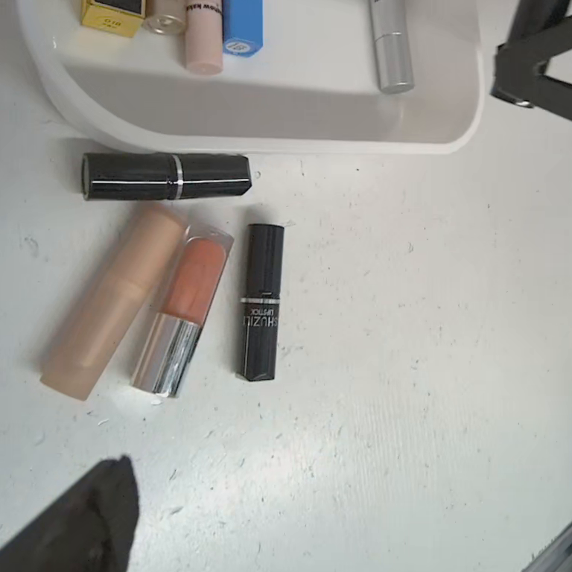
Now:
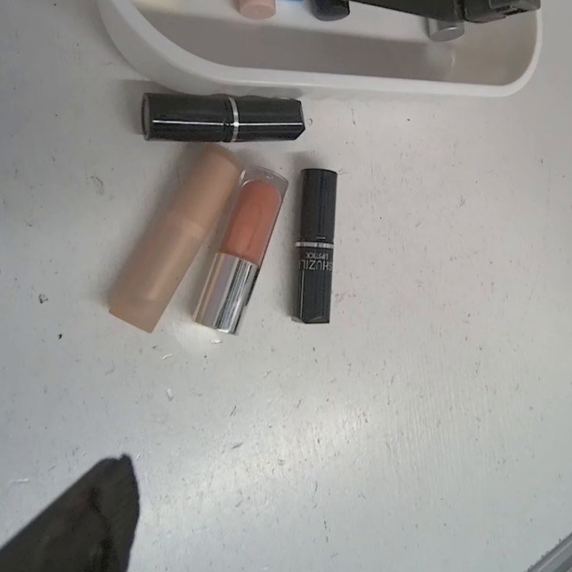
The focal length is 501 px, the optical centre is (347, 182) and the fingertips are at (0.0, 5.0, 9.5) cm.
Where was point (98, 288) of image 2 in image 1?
[29, 356]
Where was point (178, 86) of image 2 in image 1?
[120, 145]
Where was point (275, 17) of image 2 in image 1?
[222, 73]
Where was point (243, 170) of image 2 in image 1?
[186, 228]
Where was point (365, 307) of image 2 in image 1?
[312, 359]
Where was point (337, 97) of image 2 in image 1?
[285, 152]
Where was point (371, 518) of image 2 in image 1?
out of view
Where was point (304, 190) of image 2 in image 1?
[250, 246]
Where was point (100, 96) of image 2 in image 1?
[37, 155]
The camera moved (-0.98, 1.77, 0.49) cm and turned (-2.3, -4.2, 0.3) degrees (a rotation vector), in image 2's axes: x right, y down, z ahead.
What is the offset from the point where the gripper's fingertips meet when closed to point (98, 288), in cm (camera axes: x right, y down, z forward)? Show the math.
Match in image 1: (29, 356)
Lens distortion: small, but non-square pixels can throw off triangulation
Depth by eye ≈ 22.5 cm
Right of the camera ≈ -11.3 cm
Down from the camera ≈ 4.5 cm
From the fingertips = (right, down, depth) − fingertips = (-11.3, 4.5, 22.5) − (0.0, 5.0, 9.5) = (-11.3, -0.5, 13.0) cm
Would the fingertips close on that exact spot? no
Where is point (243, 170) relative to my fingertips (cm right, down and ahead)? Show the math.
Match in image 1: (186, 228)
Lens distortion: small, but non-square pixels can throw off triangulation
Depth by eye ≈ 26.6 cm
Right of the camera = (x − centre x) × depth / focal length = (243 − 347) × 26.6 / 501 = -5.5 cm
Down from the camera = (y − centre y) × depth / focal length = (170 − 182) × 26.6 / 501 = -0.6 cm
From the fingertips = (right, down, depth) − fingertips = (-5.5, -0.6, 26.6) − (0.0, 5.0, 9.5) = (-5.5, -5.6, 17.1) cm
Would the fingertips close on that exact spot? no
